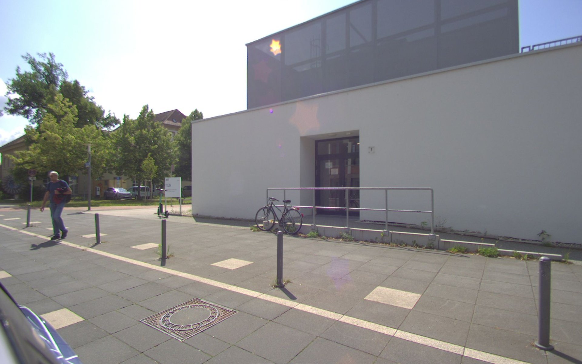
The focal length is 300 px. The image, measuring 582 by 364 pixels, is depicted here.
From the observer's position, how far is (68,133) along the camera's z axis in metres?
26.6

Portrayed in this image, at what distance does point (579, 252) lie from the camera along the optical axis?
6.04 m

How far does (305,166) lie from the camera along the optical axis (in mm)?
11130

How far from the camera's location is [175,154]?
104ft

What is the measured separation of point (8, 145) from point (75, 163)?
127ft

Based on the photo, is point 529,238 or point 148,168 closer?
point 529,238

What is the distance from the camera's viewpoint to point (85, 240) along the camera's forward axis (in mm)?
8376

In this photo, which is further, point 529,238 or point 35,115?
point 35,115

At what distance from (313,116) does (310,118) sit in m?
0.13

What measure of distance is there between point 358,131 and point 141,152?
25.6 m

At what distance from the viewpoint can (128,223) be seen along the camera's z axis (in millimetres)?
12237

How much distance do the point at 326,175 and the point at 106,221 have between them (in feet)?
31.6

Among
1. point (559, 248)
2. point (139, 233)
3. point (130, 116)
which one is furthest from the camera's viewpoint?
point (130, 116)

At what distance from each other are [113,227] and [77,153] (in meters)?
18.9

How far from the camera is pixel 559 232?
6793 mm

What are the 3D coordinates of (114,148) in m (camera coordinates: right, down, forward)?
(-17.74, -3.25, 31.20)

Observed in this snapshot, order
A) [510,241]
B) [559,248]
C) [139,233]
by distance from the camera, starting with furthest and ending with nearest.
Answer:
[139,233]
[510,241]
[559,248]

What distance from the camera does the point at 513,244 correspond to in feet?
22.5

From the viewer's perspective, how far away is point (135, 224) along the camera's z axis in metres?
11.7

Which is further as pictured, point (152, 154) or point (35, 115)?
point (35, 115)

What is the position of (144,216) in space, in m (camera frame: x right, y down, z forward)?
(-7.05, 1.71, 15.01)

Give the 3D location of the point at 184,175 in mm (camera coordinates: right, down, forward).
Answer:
(-16470, -816, 48965)

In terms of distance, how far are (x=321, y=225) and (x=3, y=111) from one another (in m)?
47.3
